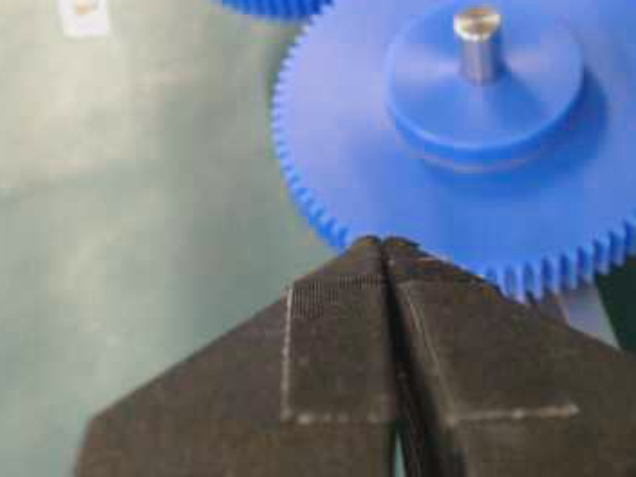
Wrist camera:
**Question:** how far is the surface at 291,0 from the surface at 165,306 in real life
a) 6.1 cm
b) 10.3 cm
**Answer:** b)

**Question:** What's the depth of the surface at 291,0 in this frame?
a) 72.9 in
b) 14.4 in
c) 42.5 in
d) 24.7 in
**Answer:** b)

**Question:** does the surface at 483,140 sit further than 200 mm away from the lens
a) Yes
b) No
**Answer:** a)

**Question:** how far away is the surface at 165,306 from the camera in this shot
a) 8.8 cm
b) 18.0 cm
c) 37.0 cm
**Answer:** c)

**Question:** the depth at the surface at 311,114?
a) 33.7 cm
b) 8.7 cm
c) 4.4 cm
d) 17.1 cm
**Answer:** a)

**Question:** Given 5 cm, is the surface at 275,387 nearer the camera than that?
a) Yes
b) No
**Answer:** b)

